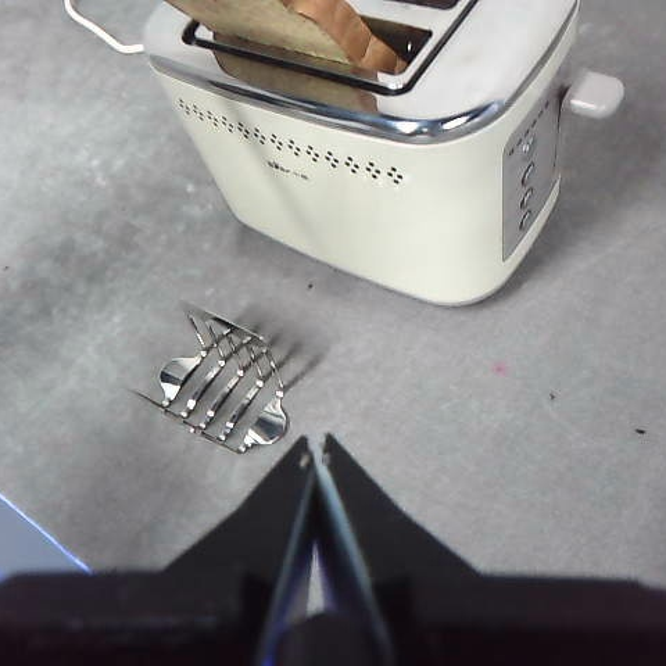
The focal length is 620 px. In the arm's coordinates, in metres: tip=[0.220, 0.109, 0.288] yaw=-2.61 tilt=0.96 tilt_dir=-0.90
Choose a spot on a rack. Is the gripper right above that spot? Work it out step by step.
Rack: at (226, 383)
Where the gripper would land: (408, 652)
Offset right in the picture ≈ -0.124 m
Offset up in the picture ≈ 0.181 m
Picture right, in the arm's axes = (cos(yaw), sin(yaw)) = (cos(-2.61), sin(-2.61)) = (-0.862, -0.507)
Picture up, in the arm's axes = (-sin(yaw), cos(yaw)) = (0.507, -0.862)
Move = offset right · picture right + offset up · picture up = -0.124 · (-0.862, -0.507) + 0.181 · (0.507, -0.862) = (0.199, -0.093) m
Target = tip + move = (0.220, 0.109) + (0.199, -0.093) = (0.419, 0.016) m
Length of the move = √(0.199² + (-0.093)²) = 0.220 m
Lined up (within 0.02 m)? 0.220 ≥ 0.02, so no
